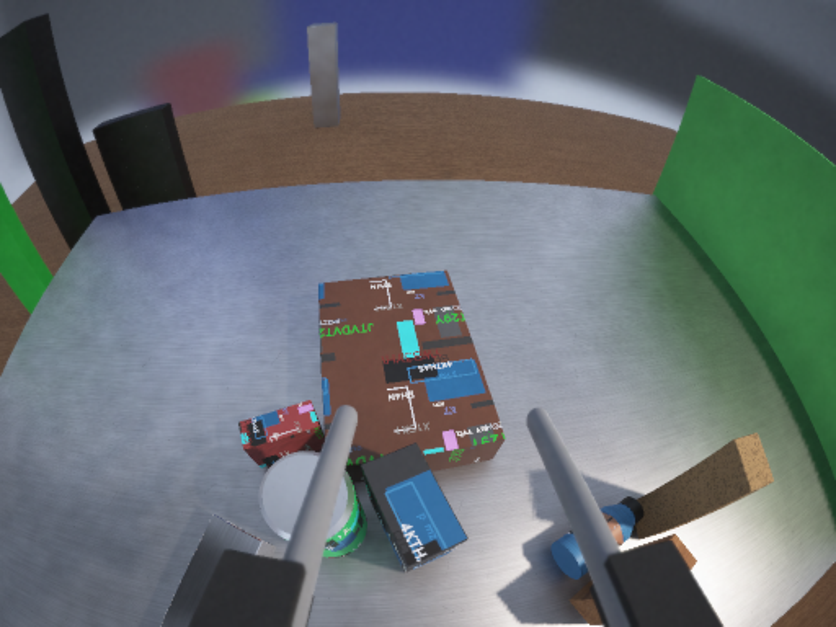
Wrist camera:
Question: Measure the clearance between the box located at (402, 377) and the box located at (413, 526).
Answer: 9 mm

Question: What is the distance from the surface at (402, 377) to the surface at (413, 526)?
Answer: 160 mm

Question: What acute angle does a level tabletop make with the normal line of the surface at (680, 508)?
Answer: 0 deg

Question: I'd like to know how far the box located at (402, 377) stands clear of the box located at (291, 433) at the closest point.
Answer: 5 mm

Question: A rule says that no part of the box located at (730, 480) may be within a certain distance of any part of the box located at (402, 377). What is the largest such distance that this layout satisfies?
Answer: 166 mm

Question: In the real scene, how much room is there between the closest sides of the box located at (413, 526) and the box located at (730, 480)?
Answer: 202 mm

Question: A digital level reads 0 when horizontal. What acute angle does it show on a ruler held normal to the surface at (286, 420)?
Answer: 90 deg

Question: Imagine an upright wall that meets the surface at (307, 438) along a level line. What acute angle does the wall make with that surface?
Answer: 1 deg

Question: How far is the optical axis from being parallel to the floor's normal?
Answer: 41 deg

